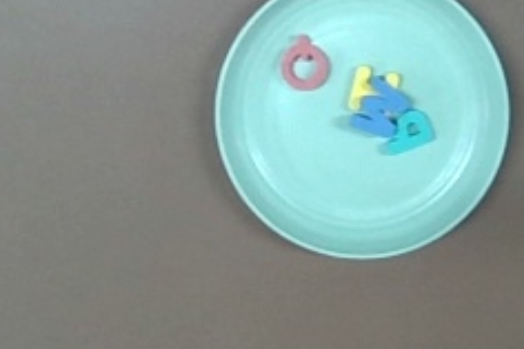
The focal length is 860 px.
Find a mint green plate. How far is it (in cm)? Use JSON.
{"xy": [320, 181], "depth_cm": 61.4}
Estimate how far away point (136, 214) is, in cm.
62.5
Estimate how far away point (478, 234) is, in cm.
62.3
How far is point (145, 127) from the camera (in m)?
0.615
